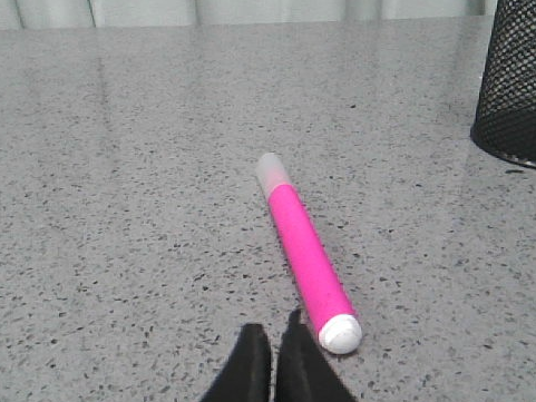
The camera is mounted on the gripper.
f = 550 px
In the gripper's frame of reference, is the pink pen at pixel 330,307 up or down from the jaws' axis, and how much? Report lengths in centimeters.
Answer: Move 2.6cm down.
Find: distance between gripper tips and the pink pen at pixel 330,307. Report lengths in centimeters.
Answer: 7.4cm, roughly.
